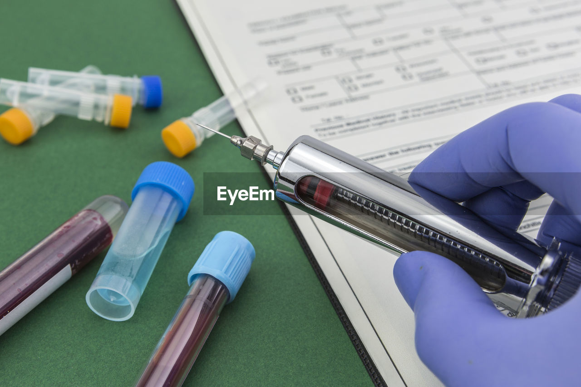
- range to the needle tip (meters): 0.233
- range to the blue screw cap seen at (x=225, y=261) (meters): 0.226
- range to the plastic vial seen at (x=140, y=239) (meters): 0.235
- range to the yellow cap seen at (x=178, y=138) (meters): 0.265
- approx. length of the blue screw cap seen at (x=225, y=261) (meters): 0.024
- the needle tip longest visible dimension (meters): 0.012
